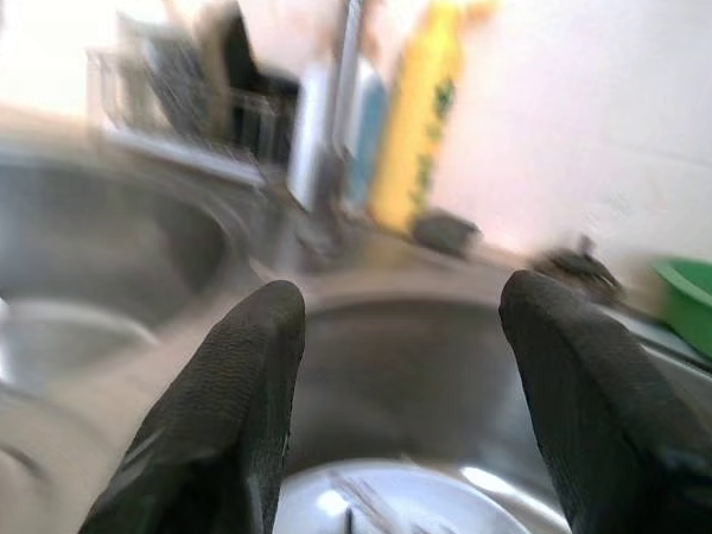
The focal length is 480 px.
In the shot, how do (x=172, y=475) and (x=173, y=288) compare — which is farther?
(x=173, y=288)

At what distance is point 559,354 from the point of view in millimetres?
73

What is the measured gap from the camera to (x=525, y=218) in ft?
1.434

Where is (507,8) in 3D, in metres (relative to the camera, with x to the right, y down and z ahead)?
(0.124, -0.211, 0.387)

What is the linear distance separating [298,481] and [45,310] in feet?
1.041

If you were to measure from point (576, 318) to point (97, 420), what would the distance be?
180mm

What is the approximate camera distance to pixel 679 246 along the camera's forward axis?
15.90 inches

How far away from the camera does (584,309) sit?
0.079 meters

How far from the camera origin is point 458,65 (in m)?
0.409

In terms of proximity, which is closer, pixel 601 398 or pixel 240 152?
pixel 601 398

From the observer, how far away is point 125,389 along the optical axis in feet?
0.669

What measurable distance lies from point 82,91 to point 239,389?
61.1 cm

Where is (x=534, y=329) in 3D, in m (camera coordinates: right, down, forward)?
(0.031, 0.011, 0.083)

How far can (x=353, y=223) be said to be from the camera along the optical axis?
1.415 feet

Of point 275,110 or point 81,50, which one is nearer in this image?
point 275,110

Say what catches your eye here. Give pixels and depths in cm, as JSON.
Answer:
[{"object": "plate", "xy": [387, 504], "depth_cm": 30.4}]

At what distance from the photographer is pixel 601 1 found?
1.208 feet

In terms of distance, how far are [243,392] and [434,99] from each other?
0.387m
